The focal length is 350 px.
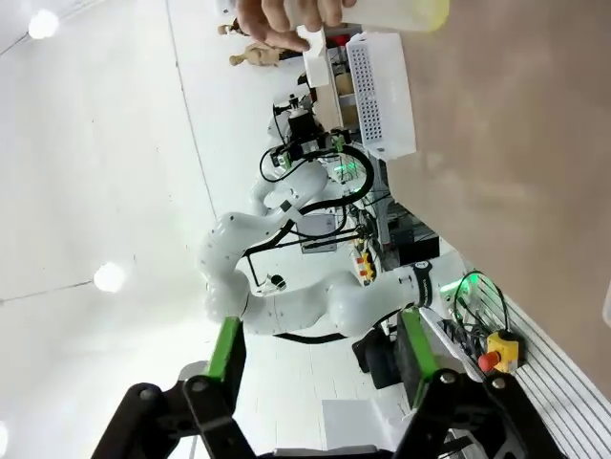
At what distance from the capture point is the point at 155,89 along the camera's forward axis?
400.0 centimetres

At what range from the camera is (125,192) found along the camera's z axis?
171.58 inches

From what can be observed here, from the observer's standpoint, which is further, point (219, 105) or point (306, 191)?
point (219, 105)

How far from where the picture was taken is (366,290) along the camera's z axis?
34.69 inches

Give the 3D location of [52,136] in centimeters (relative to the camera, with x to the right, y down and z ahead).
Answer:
(-368.1, -141.5, 385.3)

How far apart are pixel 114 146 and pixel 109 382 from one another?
3047 millimetres

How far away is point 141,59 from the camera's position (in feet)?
12.563

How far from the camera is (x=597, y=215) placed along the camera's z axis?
254 millimetres

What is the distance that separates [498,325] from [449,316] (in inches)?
6.93

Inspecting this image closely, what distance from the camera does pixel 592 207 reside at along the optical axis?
10.22 inches

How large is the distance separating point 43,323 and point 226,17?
16.433 feet

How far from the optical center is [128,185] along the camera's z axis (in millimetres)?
4337

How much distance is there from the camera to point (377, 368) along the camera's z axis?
249.2 centimetres

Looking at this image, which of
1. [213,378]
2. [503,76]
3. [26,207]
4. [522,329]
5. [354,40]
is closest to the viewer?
[213,378]

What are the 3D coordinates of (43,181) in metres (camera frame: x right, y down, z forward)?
(-3.903, -0.785, 3.968)

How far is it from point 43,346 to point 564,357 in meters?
5.288

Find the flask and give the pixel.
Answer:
[400,12]

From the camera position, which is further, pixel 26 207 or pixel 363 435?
pixel 26 207
